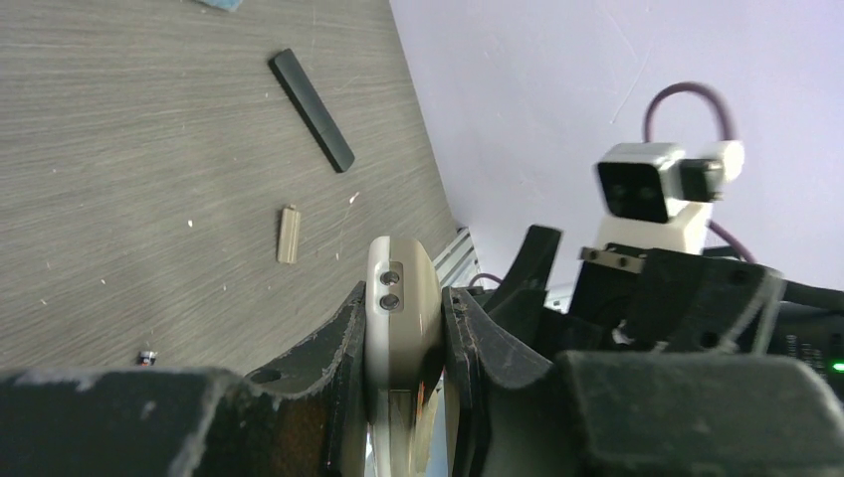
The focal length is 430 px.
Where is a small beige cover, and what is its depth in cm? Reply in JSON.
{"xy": [289, 234], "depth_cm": 44.5}
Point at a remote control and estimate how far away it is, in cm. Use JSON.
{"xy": [399, 278], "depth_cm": 11.7}
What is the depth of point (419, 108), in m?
0.782
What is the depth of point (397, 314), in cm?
11.0
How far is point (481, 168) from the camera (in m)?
0.813
